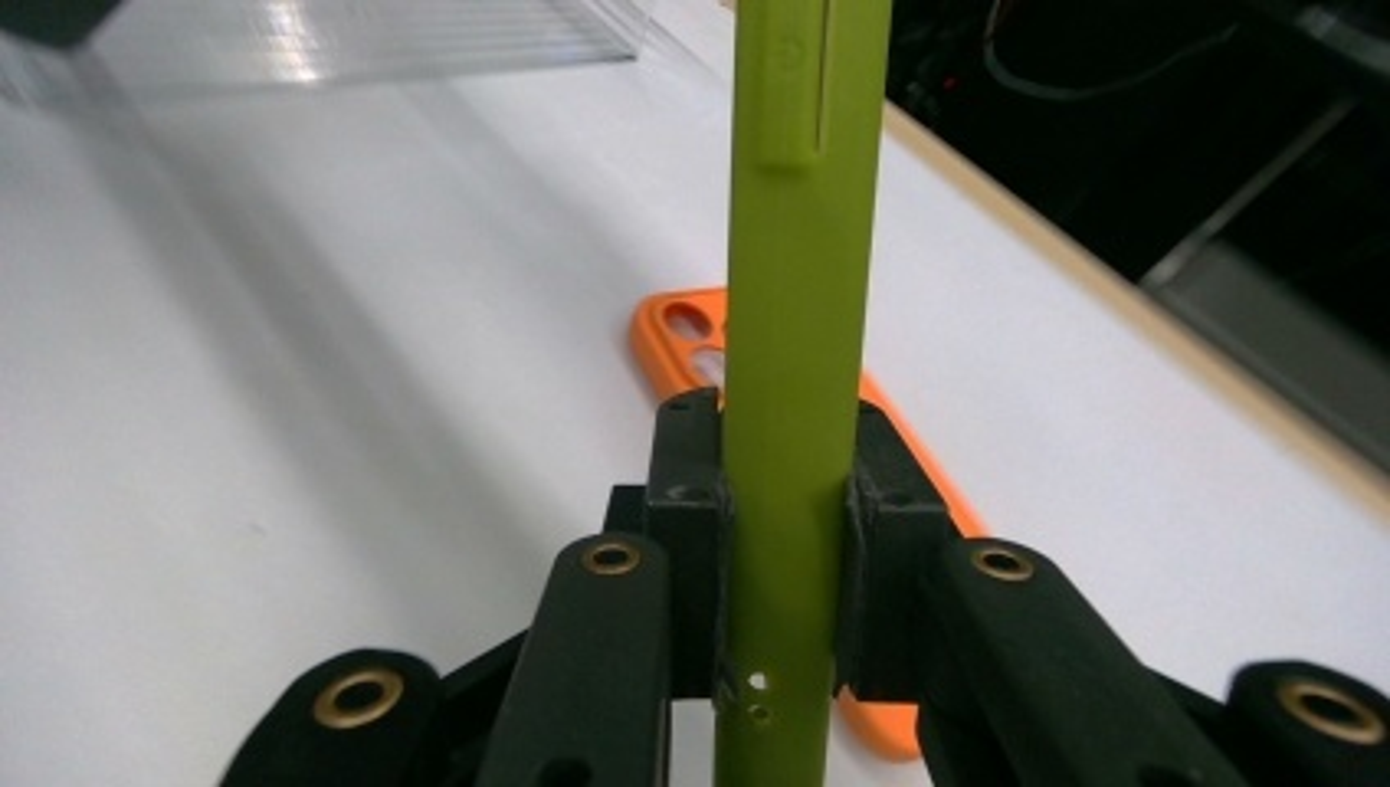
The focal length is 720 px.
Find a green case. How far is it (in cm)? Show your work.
Location: (804, 247)
Opposite edges: (726, 390), (857, 395)
Span in pixels = √((857 − 726)² + (395 − 390)²) = 131 px
Physical span ≈ 1.4 cm
Distance = focal length × physical span / span in pixels = 720 × 1.4 / 131 = 7.7 cm
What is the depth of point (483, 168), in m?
0.265
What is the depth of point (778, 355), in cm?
7.5
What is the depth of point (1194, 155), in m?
1.319
